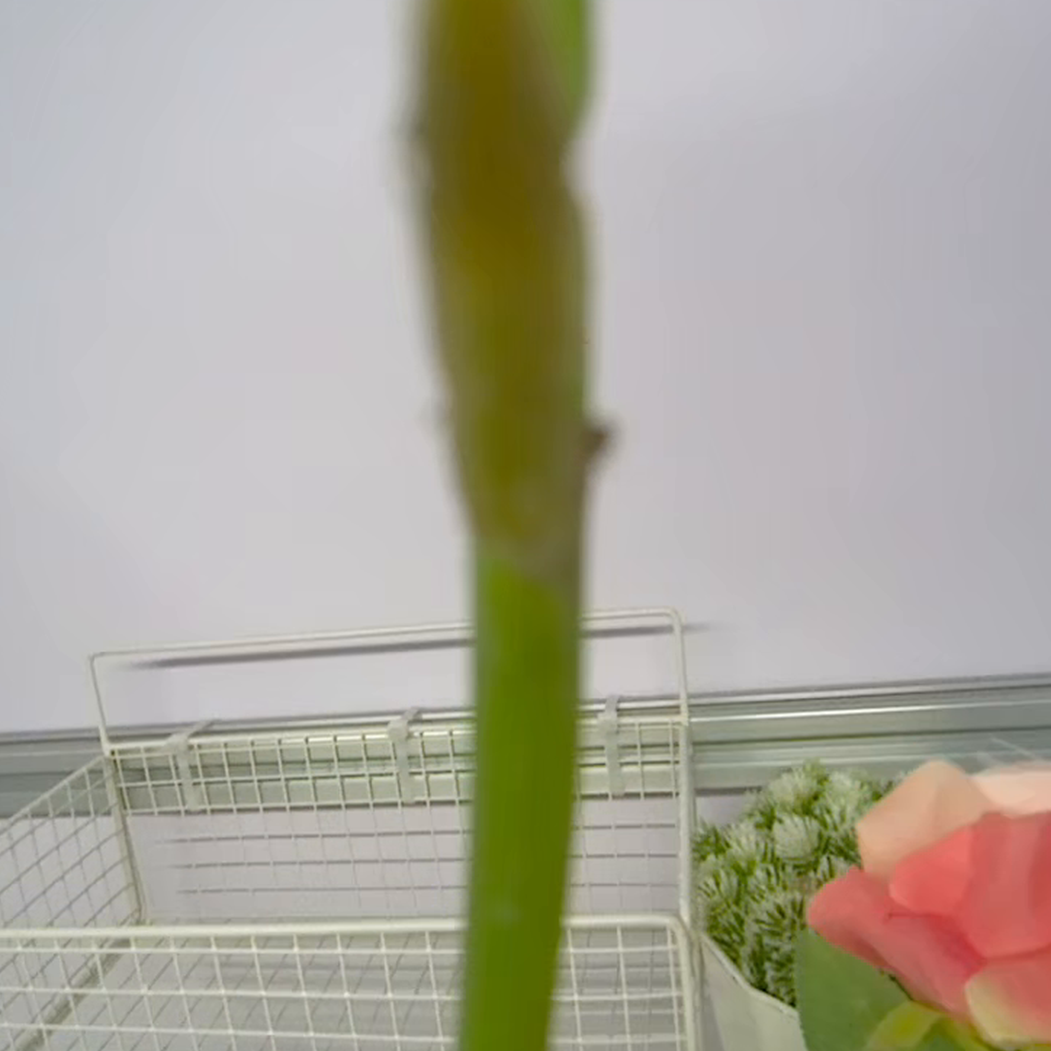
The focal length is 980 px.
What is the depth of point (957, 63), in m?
0.33
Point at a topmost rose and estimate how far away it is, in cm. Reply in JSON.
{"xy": [1015, 900], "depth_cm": 18.0}
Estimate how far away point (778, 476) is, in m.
0.38
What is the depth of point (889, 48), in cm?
33.6
